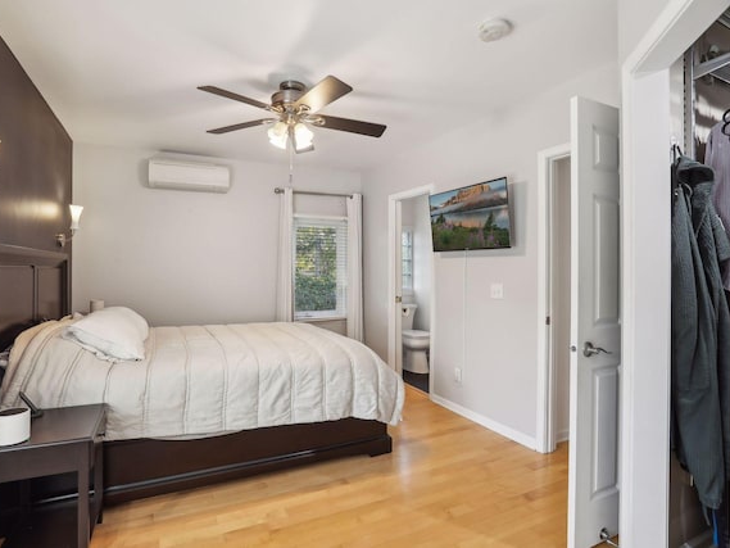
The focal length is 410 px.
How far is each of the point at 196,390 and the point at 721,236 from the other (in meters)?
2.54

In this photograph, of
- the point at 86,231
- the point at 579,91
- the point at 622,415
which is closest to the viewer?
the point at 622,415

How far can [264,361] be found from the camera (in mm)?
2446

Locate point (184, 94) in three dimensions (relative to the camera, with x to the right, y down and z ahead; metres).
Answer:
(-1.27, -1.25, 2.81)

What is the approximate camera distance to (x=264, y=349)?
2644 mm

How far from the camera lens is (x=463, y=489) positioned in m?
2.39

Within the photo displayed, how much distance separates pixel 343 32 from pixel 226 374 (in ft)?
6.38

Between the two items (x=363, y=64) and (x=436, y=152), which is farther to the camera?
(x=436, y=152)

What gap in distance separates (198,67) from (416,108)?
1.56 m

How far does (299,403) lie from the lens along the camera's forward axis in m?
2.46

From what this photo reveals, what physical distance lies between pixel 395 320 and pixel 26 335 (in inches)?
129

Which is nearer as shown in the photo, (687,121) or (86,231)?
(687,121)

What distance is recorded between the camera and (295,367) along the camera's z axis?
2.48 m

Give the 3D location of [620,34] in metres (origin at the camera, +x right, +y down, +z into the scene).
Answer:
(1.04, -0.98, 1.71)

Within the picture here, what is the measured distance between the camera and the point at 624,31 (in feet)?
5.51

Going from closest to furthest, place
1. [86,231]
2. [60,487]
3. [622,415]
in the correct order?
[622,415], [60,487], [86,231]

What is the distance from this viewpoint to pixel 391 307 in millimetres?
4573

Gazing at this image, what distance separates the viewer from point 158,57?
2.31 meters

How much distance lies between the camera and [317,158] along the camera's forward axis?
452cm

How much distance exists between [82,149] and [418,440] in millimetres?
4048

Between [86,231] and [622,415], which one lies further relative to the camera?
[86,231]

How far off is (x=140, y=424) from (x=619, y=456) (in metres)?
2.31

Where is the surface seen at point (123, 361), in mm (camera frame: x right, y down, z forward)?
(-1353, 489, 2242)
